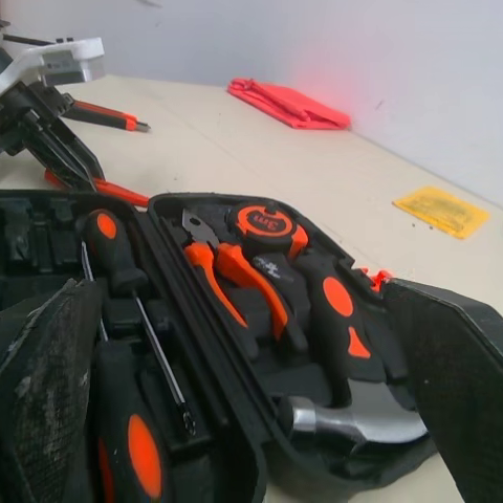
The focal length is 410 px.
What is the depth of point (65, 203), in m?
0.29
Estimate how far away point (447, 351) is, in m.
0.07
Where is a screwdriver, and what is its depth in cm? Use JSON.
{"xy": [131, 456], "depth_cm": 15.2}
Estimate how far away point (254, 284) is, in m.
0.27
